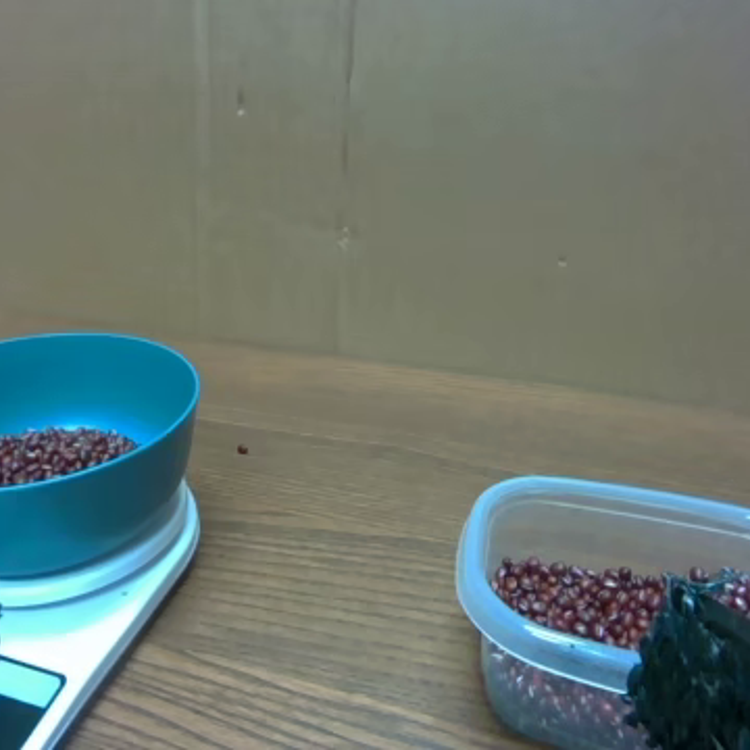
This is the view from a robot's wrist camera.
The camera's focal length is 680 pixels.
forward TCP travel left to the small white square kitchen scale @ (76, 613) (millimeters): 164
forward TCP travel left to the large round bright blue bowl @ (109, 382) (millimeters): 300
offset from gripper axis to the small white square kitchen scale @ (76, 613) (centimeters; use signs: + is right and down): (-12, 16)
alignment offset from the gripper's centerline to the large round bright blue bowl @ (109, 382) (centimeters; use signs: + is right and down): (-14, 11)
